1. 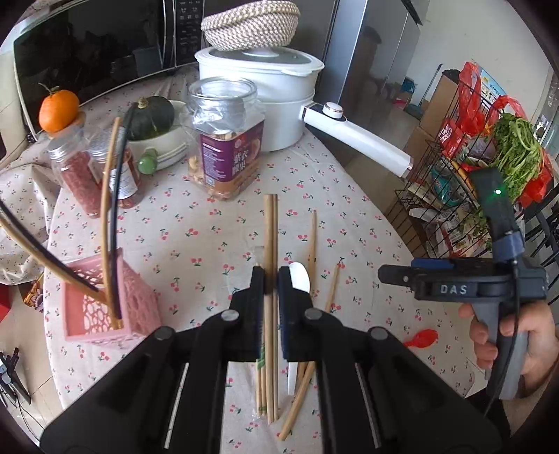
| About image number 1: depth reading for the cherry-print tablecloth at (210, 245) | 0.277 metres |
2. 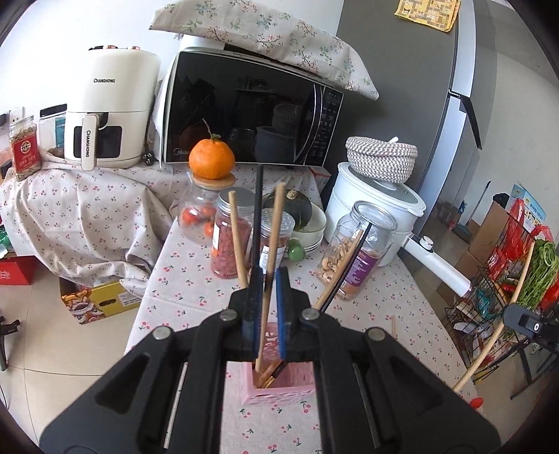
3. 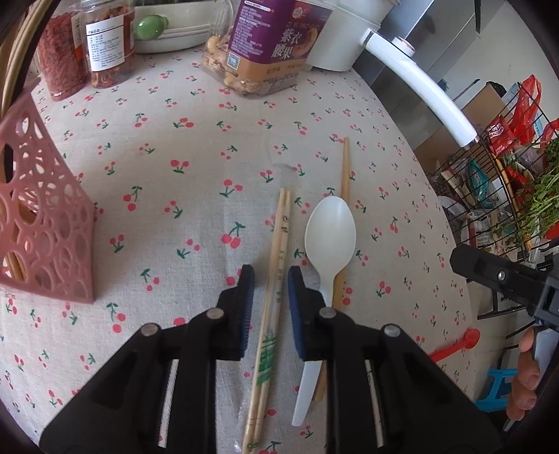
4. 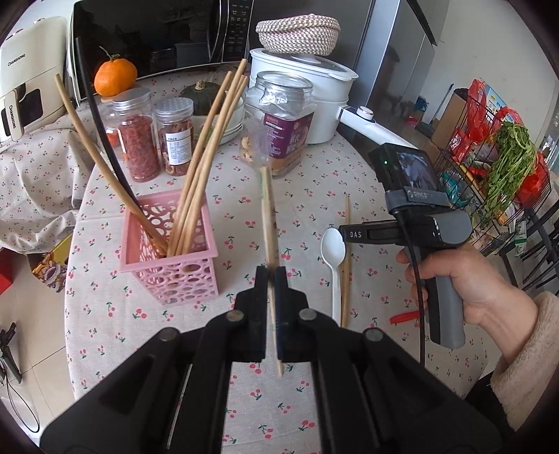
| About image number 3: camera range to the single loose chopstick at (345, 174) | 0.183 metres |
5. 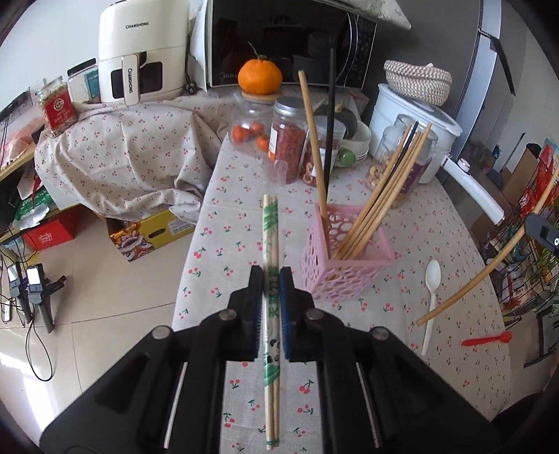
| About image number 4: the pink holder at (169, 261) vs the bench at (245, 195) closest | The pink holder |
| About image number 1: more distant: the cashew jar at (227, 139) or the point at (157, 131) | The point at (157, 131) |
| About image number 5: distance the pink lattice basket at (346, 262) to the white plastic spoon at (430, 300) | 0.212 metres |
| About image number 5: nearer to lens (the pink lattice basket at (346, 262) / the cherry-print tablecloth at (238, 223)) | The pink lattice basket |
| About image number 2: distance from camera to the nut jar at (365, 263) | 0.315 metres |
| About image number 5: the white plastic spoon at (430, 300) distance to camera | 0.242 metres |
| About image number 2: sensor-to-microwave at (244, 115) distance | 0.434 metres |
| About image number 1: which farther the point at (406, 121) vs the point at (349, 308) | The point at (406, 121) |
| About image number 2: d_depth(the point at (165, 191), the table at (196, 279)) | 0.127 metres |
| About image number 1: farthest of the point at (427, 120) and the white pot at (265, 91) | The point at (427, 120) |
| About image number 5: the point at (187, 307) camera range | 0.226 metres |
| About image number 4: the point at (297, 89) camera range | 0.256 metres |
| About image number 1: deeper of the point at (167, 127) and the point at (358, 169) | The point at (358, 169) |
